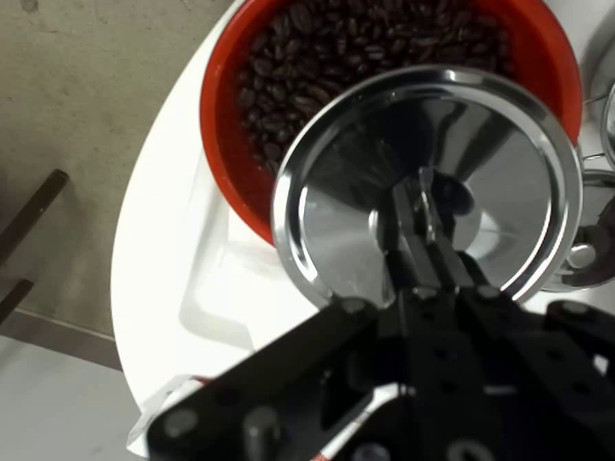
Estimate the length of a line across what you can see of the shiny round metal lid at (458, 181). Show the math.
Real size: about 10.8 cm
Edge pixels: (274, 192), (579, 175)
Size in the image = sqrt((579 - 274)^2 + (192 - 175)^2) = 305 px
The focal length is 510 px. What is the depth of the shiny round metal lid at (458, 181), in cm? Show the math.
Depth = focal length * real size / size in the image = 510 * 10.8 / 305 = 18.1 cm
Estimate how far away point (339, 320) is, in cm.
11.5
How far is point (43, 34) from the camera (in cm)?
106.0
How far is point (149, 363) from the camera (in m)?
0.42
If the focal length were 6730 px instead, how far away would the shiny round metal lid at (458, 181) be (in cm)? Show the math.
Depth = focal length * real size / size in the image = 6730 * 10.8 / 305 = 238.3 cm
